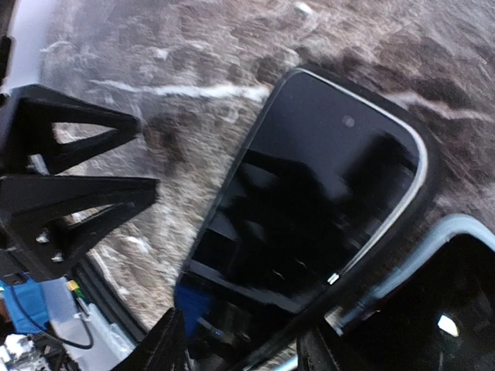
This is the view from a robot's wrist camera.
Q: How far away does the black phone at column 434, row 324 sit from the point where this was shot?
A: About 71 millimeters
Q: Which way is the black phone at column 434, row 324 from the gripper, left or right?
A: Right
